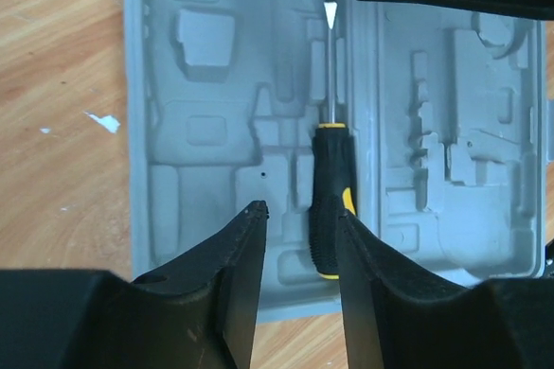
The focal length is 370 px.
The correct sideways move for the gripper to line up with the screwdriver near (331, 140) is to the right.
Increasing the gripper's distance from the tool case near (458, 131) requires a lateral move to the left.
